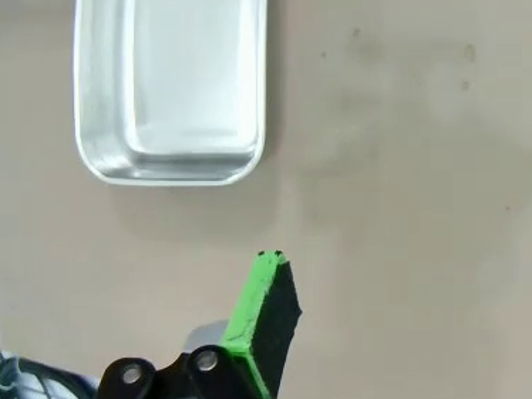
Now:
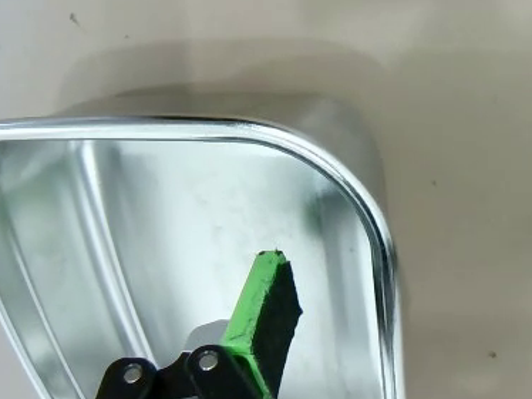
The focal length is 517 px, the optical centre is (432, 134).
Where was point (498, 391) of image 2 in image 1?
[325, 83]
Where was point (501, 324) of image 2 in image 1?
[323, 30]
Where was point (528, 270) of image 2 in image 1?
out of view
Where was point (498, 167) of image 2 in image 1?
out of view
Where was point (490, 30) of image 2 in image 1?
out of view
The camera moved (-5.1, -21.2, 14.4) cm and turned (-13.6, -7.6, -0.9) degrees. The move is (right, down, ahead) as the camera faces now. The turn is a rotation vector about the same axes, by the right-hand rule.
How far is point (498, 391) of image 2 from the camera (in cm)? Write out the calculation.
Same point in image 1: (325, 83)
Lens distortion: too large to triangulate
Depth ~ 18.1 cm
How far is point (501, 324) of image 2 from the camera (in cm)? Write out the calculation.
Same point in image 1: (323, 30)
Lens distortion: too large to triangulate
Depth ~ 17.0 cm
